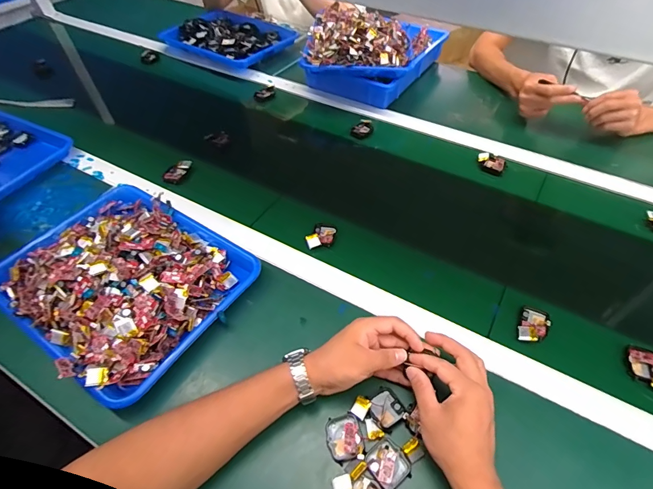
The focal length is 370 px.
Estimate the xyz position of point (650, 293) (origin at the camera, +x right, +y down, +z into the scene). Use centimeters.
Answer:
(67.9, 10.3, 72.2)

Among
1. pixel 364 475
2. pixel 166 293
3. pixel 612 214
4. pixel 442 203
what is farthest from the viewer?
pixel 442 203

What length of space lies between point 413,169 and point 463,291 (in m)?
0.842

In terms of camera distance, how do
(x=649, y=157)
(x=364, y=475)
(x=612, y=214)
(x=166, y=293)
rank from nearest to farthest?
(x=364, y=475)
(x=166, y=293)
(x=612, y=214)
(x=649, y=157)

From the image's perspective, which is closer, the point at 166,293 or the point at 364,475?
the point at 364,475

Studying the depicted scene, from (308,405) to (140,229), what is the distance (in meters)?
0.353

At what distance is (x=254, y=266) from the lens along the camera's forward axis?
54.0 cm

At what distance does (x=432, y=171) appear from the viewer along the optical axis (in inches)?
50.27

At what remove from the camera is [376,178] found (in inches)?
51.21

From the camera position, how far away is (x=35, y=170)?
28.29 inches

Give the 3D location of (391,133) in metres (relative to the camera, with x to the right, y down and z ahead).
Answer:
(0.160, -0.267, 0.880)

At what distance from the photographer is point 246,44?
3.174 ft

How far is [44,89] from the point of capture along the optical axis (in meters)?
0.990

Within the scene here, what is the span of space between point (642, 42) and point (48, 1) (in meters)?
1.606

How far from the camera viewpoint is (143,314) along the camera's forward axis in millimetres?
481

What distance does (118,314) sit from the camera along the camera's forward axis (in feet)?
1.589

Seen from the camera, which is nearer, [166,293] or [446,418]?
[446,418]

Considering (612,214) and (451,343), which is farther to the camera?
(612,214)

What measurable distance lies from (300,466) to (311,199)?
39.03 inches

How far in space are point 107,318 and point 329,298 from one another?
281 mm

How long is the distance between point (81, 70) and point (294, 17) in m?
0.759

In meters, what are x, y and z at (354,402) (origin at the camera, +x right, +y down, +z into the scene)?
(0.034, 0.183, 0.427)

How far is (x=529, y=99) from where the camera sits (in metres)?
0.708
